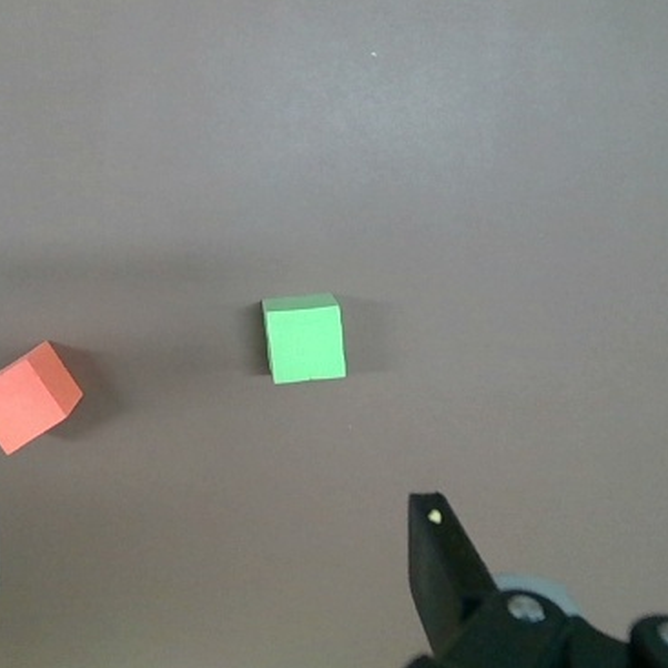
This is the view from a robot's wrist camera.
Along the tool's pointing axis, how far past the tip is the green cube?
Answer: 39.3 cm
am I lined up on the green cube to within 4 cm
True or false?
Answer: false
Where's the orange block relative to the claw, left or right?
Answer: left
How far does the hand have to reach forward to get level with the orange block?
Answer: 40.4 cm
